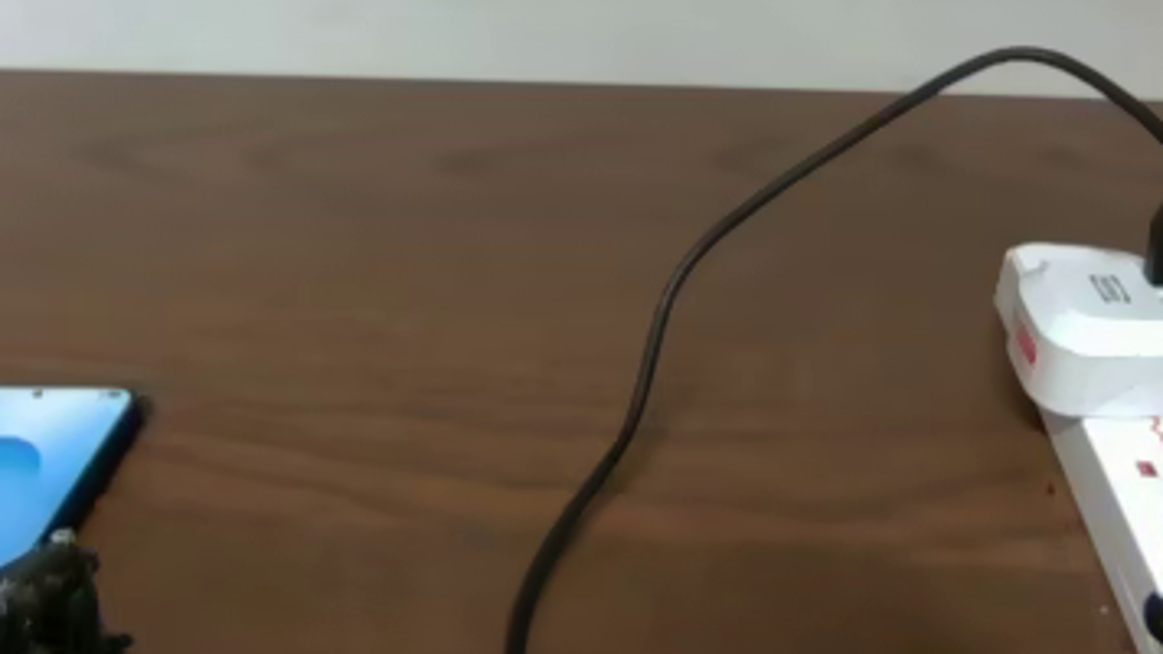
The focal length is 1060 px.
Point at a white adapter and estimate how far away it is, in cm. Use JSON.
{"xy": [1128, 348], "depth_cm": 32.0}
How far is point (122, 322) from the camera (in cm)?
42.7
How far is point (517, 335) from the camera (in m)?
0.417
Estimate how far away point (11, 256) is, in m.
0.470
